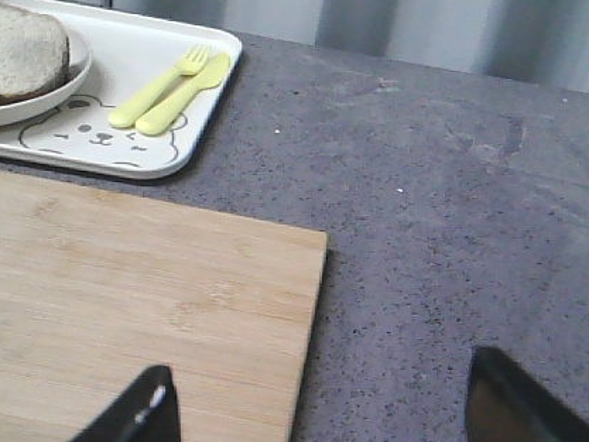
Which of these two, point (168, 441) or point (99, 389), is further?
point (99, 389)

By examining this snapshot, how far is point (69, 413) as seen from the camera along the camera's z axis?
0.32 metres

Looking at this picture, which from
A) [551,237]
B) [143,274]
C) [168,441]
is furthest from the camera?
[551,237]

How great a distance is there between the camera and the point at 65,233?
1.358 feet

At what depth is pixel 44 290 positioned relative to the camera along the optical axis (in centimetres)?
37.6

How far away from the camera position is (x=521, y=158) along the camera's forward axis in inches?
23.03

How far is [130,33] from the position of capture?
0.68m

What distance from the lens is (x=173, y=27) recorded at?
687 mm

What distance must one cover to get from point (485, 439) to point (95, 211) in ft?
1.20

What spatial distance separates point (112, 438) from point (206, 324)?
0.930 feet

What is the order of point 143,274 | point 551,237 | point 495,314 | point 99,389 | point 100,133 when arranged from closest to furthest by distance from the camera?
point 99,389 < point 143,274 < point 495,314 < point 551,237 < point 100,133

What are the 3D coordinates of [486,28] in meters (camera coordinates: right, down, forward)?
(0.196, -0.196, 0.707)

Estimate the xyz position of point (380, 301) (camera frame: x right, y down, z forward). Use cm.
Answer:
(5.2, 4.9, 42.1)

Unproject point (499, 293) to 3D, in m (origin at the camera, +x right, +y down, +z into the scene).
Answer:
(0.131, 0.046, 0.441)

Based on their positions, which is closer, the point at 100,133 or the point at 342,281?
the point at 342,281

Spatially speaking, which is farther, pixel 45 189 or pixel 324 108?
pixel 324 108

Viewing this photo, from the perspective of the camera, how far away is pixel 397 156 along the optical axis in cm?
56.5

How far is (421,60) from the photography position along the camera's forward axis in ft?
2.42

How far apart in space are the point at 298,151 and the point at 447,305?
0.620 ft

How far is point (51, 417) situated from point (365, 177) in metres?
0.30

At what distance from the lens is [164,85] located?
1.937 ft

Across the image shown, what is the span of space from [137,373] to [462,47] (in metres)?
0.52

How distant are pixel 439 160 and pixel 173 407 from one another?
19.29 inches
